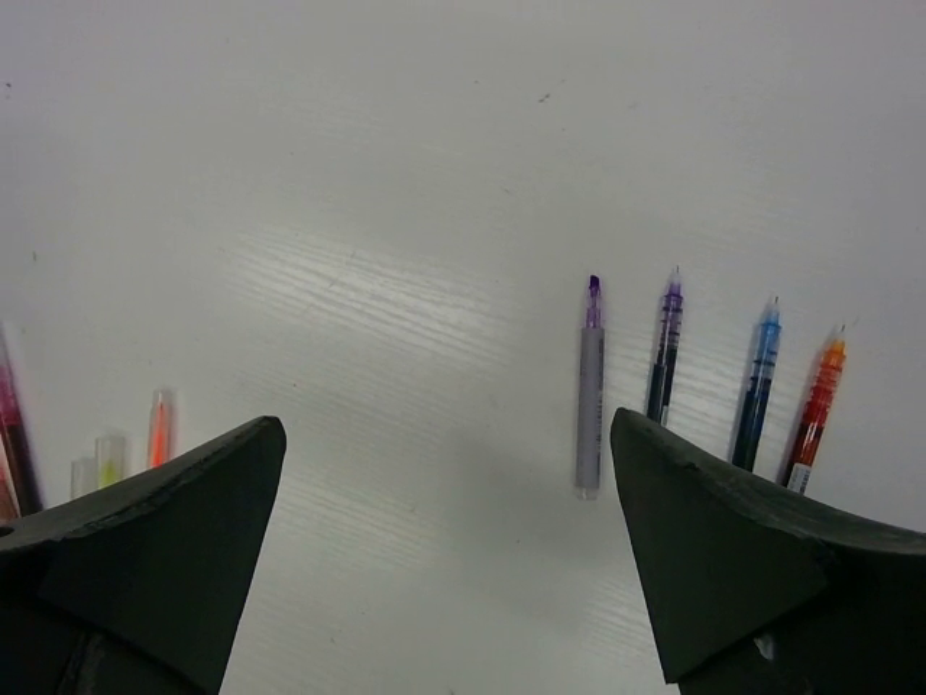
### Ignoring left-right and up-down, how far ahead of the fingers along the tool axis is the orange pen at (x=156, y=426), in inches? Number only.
3.5

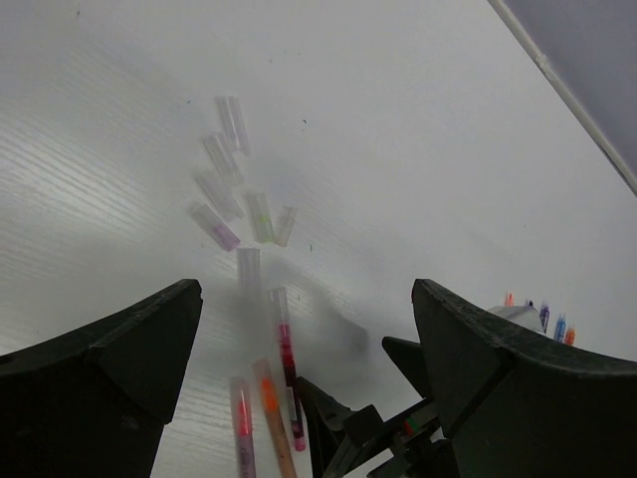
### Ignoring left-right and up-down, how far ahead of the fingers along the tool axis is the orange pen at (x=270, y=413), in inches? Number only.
0.4

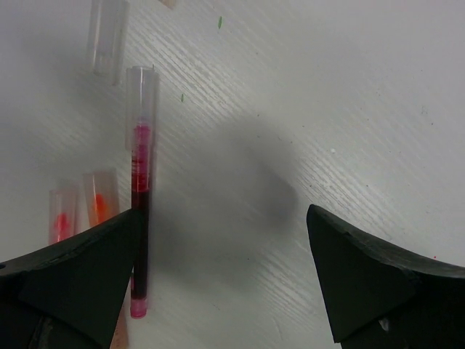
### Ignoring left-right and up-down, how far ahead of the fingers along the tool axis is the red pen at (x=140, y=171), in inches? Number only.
0.8

